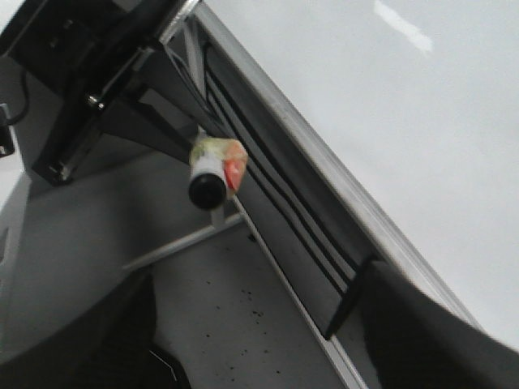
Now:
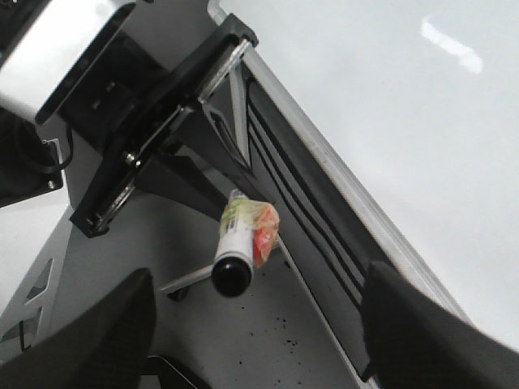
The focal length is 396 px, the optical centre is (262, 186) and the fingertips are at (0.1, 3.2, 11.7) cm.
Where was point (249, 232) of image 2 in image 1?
[219, 161]
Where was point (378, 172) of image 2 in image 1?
[336, 125]
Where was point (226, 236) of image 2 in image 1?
[199, 161]
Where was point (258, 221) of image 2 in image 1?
[227, 154]
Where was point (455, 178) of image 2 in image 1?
[407, 128]
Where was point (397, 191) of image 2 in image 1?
[354, 142]
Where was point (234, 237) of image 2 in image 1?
[207, 161]
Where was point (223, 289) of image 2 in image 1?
[201, 202]
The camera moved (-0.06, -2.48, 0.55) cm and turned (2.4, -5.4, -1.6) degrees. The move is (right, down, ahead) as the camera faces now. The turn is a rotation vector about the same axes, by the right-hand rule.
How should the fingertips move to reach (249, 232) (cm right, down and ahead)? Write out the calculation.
In image 1: (219, 161)
Lens distortion: small
Without the rotation = (219, 161) rotated by (-2.4, 5.4, 1.6) degrees = (257, 177)
Shift in y = 177 - 232 = -55 px
Pixels from centre = 177 - 186 = -9 px
Depth = (focal length * move down - pixels from centre * move ahead) / shift = (396 * (-2.48) - (-9) * 0.55) / (-55) = (-982.08 - (-4.95)) / (-55) = -977.13 / (-55) = 17.8 cm
Right of the camera = (x - centre x) * depth / focal length = (249 - 262) * 17.8 / 396 = -0.6 cm
Down from the camera = (y - centre y) * depth / focal length = (232 - 186) * 17.8 / 396 = 2.1 cm
From the fingertips = (right, down, depth) - fingertips = (-0.6, 2.1, 17.8) - (0.1, 3.2, 11.7) = (-0.7, -1.1, 6.1) cm
Is that point where the fingertips would close? no
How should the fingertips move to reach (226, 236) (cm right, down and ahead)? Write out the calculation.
In image 1: (199, 161)
Lens distortion: small
Without the rotation = (199, 161) rotated by (-2.4, 5.4, 1.6) degrees = (237, 177)
Shift in y = 177 - 236 = -59 px
Pixels from centre = 177 - 186 = -9 px
Depth = (focal length * move down - pixels from centre * move ahead) / shift = (396 * (-2.48) - (-9) * 0.55) / (-59) = (-982.08 - (-4.95)) / (-59) = -977.13 / (-59) = 16.6 cm
Right of the camera = (x - centre x) * depth / focal length = (226 - 262) * 16.6 / 396 = -1.5 cm
Down from the camera = (y - centre y) * depth / focal length = (236 - 186) * 16.6 / 396 = 2.1 cm
From the fingertips = (right, down, depth) - fingertips = (-1.5, 2.1, 16.6) - (0.1, 3.2, 11.7) = (-1.6, -1.1, 4.9) cm
Is that point where the fingertips would close? no
